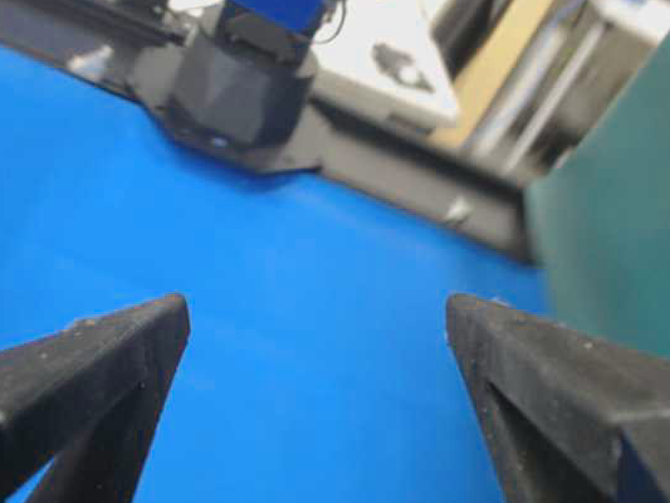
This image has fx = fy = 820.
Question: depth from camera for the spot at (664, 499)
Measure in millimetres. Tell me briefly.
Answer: About 80 millimeters from the camera.

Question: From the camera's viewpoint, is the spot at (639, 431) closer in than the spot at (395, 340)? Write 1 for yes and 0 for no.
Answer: 1

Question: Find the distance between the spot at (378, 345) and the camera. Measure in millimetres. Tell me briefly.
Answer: Approximately 657 millimeters.

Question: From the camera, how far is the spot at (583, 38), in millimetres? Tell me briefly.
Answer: 2757 millimeters from the camera.

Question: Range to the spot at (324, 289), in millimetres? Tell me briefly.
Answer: Maybe 680 millimeters.

